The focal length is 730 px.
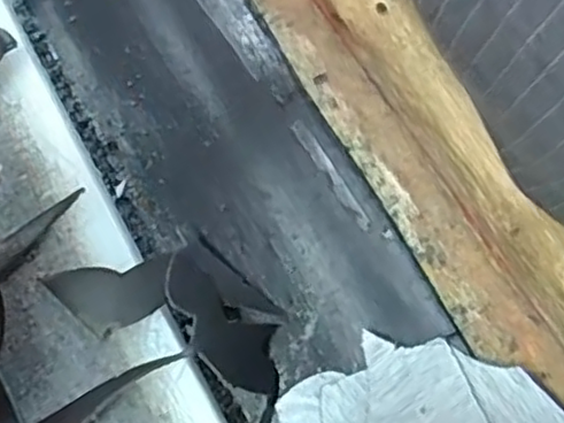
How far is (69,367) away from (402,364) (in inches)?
7.48

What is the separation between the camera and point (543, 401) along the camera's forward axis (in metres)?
0.39

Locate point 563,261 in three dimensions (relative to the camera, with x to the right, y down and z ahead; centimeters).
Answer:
(15.4, 2.7, 39.4)

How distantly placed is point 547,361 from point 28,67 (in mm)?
372

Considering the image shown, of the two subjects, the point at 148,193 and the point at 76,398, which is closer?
the point at 76,398

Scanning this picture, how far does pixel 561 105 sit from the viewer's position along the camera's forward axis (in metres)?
0.26

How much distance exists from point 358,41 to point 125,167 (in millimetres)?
175

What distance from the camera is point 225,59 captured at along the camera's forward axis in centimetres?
50.5

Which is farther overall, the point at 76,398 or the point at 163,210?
the point at 163,210

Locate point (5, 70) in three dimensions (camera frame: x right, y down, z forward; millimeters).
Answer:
(-179, -91, 483)

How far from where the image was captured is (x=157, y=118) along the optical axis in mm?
501

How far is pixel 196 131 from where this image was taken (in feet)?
1.61

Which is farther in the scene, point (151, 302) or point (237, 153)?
point (237, 153)

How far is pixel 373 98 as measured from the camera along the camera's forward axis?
0.47 m

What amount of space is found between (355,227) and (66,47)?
0.25 meters

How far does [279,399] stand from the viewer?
0.43m

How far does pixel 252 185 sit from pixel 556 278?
0.20 meters

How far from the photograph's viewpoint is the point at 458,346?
1.362ft

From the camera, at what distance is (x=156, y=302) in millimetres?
427

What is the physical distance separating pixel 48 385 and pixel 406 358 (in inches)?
7.99

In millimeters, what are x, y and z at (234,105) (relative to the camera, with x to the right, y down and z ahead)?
(-31, -71, 490)
